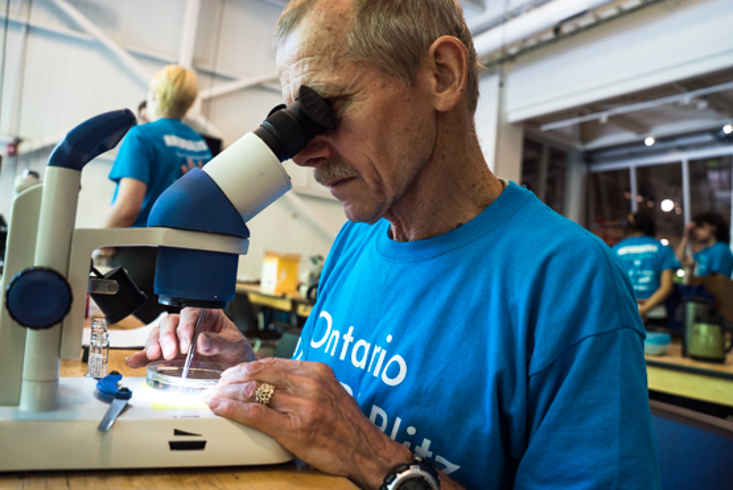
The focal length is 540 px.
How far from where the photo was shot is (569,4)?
4.72m

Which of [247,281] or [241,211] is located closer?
[241,211]

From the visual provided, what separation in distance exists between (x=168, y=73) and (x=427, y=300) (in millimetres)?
1909

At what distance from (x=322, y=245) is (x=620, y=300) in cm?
585

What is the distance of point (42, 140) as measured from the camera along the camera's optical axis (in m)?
5.07

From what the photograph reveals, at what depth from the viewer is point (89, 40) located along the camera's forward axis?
532 cm

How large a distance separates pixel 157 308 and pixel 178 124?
1072 millimetres

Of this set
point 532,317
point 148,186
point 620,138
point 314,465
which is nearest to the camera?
point 314,465

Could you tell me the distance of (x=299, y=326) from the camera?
156 inches

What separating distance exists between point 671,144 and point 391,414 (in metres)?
7.56

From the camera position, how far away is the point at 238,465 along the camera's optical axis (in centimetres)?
58

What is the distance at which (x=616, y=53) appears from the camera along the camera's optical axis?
5285 mm

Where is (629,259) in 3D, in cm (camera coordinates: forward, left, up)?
(460, -221, -12)

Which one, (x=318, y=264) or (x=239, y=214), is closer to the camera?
(x=239, y=214)

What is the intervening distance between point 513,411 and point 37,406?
21.7 inches

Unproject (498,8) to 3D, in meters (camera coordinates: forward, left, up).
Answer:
(5.85, -1.41, 2.53)

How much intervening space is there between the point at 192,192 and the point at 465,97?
503 mm

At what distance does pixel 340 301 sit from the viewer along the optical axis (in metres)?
1.03

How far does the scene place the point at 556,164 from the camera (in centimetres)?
793

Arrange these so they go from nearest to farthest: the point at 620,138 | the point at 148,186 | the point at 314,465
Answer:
the point at 314,465 < the point at 148,186 < the point at 620,138

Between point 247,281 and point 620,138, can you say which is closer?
point 247,281

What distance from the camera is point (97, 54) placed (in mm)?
5379

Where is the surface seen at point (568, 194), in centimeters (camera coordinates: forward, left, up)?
(812, -300, 75)
